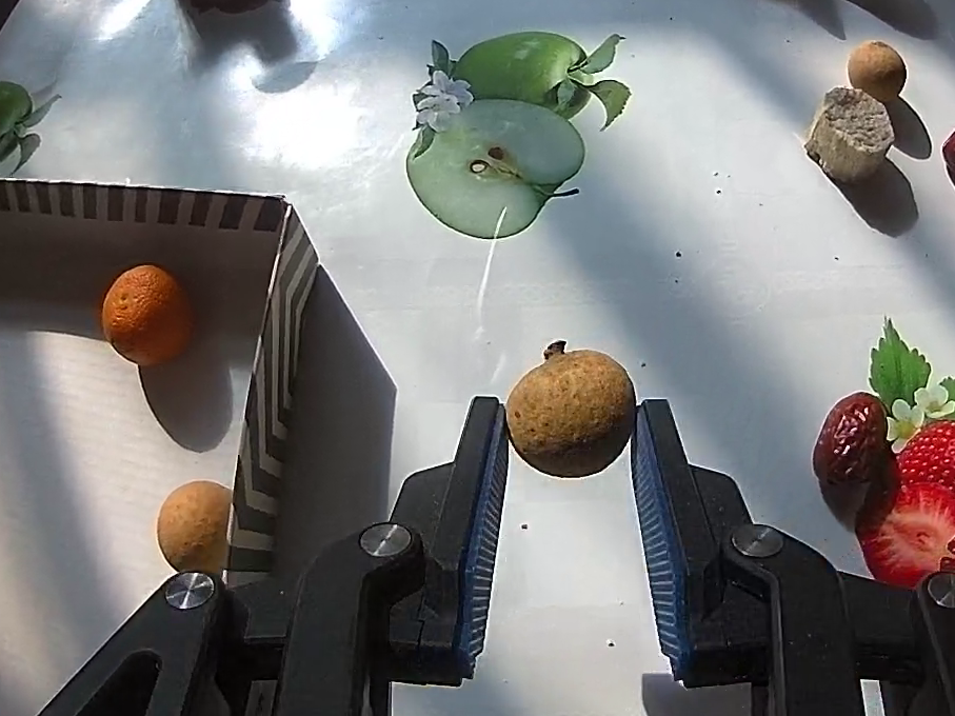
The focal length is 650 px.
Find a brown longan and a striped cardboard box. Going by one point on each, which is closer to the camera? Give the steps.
Brown longan: at (570, 436), depth ~ 11.3 cm
Striped cardboard box: at (269, 316), depth ~ 15.6 cm
Compare the depths: 11.3 < 15.6
Closer: brown longan
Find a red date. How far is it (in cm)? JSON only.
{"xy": [852, 436], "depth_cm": 16.3}
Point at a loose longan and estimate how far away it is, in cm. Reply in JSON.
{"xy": [875, 72], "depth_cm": 21.6}
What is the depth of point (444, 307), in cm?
19.6
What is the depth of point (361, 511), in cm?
16.9
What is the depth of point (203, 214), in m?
0.176
